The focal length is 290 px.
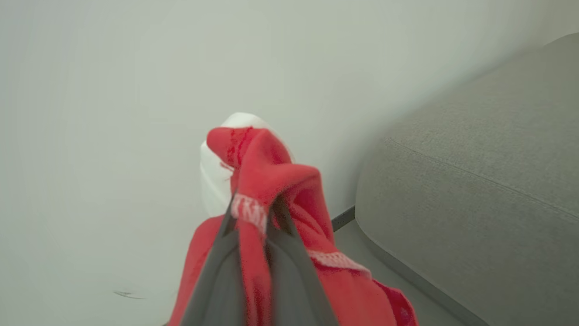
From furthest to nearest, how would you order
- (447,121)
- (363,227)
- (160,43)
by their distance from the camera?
(363,227) > (447,121) > (160,43)

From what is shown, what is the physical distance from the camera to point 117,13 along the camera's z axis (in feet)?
0.949

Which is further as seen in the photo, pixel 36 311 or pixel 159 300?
pixel 159 300

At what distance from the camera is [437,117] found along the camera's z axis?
20.80 inches

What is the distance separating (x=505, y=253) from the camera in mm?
402

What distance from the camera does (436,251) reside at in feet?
1.599

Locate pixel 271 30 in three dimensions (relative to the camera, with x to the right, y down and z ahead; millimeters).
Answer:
(-26, -195, 415)

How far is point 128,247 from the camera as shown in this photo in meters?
0.425

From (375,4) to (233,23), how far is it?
0.937 ft

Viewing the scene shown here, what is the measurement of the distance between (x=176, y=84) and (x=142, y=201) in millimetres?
179

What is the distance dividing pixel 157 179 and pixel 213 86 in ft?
0.527

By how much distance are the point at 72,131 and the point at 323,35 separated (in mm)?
395

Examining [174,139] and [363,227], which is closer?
[174,139]

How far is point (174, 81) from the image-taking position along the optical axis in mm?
360

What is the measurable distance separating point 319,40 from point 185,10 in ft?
0.753

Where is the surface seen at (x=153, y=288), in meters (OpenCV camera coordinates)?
(-0.240, 0.223, 0.492)

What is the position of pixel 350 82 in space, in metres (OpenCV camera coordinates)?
(0.119, -0.157, 0.570)

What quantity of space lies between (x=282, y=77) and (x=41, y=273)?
0.452 metres

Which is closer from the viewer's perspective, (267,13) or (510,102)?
(267,13)

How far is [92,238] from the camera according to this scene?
0.383 meters

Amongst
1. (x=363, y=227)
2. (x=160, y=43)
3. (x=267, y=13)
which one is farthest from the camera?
(x=363, y=227)

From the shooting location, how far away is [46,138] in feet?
0.975

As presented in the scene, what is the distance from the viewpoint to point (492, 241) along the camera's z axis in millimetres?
411
